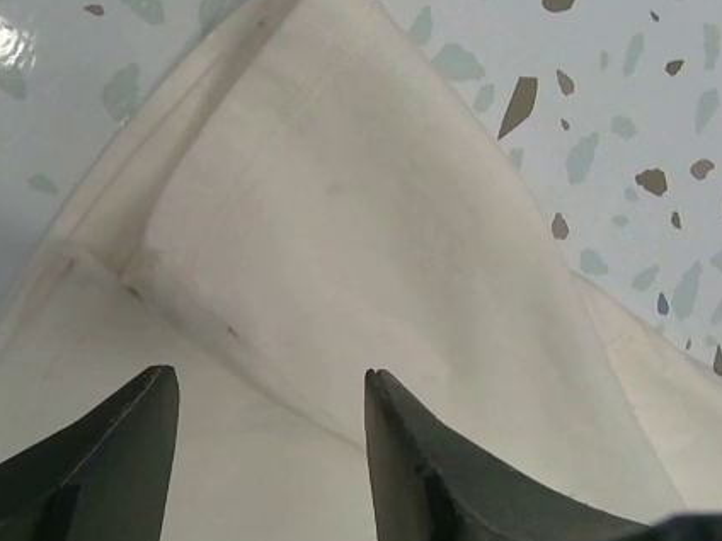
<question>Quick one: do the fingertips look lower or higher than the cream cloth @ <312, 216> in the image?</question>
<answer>Lower</answer>
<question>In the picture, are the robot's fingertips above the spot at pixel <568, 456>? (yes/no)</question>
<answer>Yes</answer>
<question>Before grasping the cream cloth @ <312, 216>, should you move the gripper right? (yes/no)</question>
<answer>Yes</answer>
